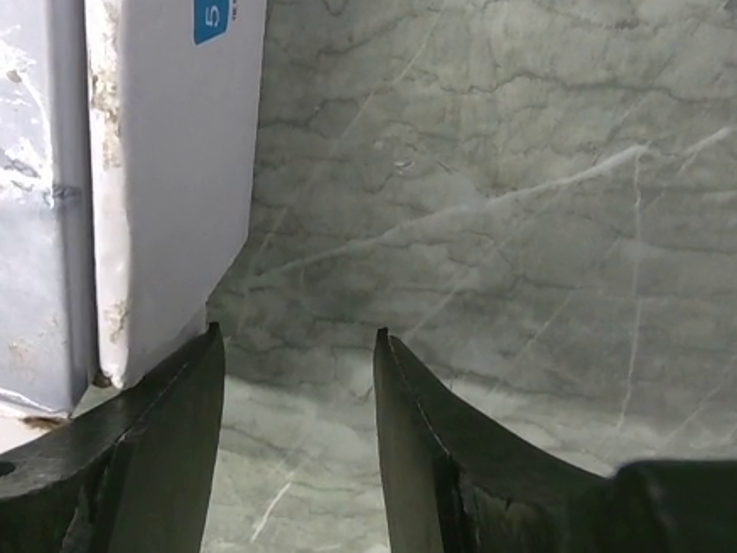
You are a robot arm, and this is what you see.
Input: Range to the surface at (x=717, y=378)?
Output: 15.3 centimeters
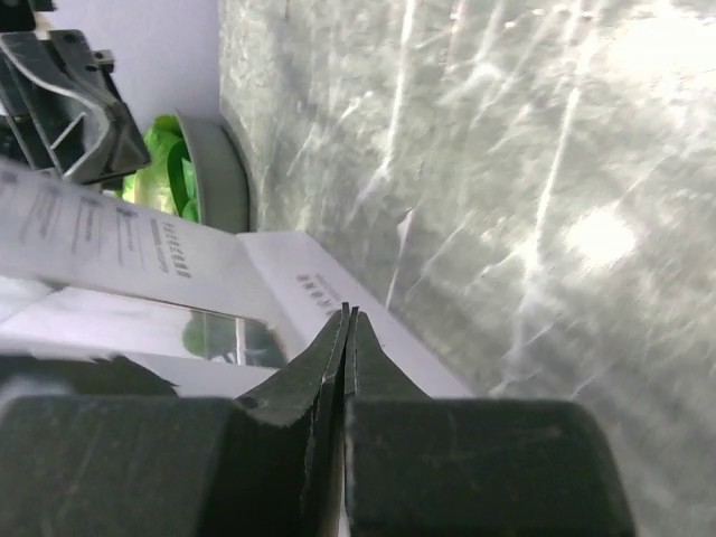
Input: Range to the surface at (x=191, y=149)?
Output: 51.9 centimeters
